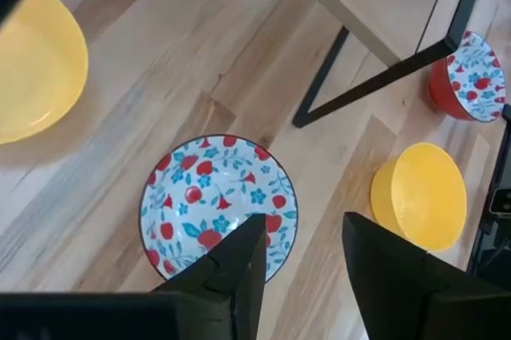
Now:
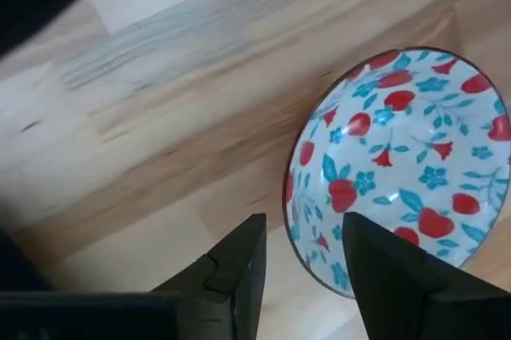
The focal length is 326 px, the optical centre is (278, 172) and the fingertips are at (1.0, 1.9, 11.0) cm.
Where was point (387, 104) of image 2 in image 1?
[200, 174]
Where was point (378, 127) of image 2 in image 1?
[207, 188]
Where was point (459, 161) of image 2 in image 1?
[261, 180]
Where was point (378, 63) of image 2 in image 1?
[163, 166]
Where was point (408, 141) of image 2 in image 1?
[230, 185]
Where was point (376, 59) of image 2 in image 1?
[160, 165]
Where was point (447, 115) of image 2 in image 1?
[236, 160]
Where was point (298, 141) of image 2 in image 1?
[142, 232]
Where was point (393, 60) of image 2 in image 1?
[171, 159]
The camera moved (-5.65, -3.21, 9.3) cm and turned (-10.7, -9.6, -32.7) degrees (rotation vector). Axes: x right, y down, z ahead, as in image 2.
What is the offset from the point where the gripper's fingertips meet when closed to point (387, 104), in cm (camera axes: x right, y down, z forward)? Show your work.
Same point in image 1: (200, 174)
Lens distortion: small
Corrected for the turn = (200, 174) rotated by (10.7, 9.6, 32.7) degrees = (280, 89)
Disparity in x = 280 - 387 = -107 px
Pixels from centre = 280 - 278 = 2 px
Depth = (focal length * move right - pixels from centre * move ahead) / disparity = (326 * (-5.65) - 2 * 9.3) / (-107) = (-1841.9 - 18.6) / (-107) = -1860.5 / (-107) = 17.4 cm
Right of the camera = (x - centre x) * depth / focal length = (387 - 278) * 17.4 / 326 = 5.8 cm
Down from the camera = (y - centre y) * depth / focal length = (104 - 172) * 17.4 / 326 = -3.6 cm
From the fingertips = (right, down, depth) - fingertips = (5.8, -3.6, 17.4) - (1.0, 1.9, 11.0) = (4.8, -5.5, 6.4) cm
Would the fingertips close on that exact spot? no
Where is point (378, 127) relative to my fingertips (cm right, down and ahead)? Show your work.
Same point in image 1: (207, 188)
Lens distortion: small
Corrected for the turn = (207, 188) rotated by (10.7, 9.6, 32.7) degrees = (279, 104)
Disparity in x = 279 - 378 = -99 px
Pixels from centre = 279 - 278 = 1 px
Depth = (focal length * move right - pixels from centre * move ahead) / disparity = (326 * (-5.65) - 1 * 9.3) / (-99) = (-1841.9 - 9.3) / (-99) = -1851.2 / (-99) = 18.7 cm
Right of the camera = (x - centre x) * depth / focal length = (378 - 278) * 18.7 / 326 = 5.7 cm
Down from the camera = (y - centre y) * depth / focal length = (127 - 172) * 18.7 / 326 = -2.6 cm
From the fingertips = (right, down, depth) - fingertips = (5.7, -2.6, 18.7) - (1.0, 1.9, 11.0) = (4.7, -4.5, 7.7) cm
Would the fingertips close on that exact spot? no
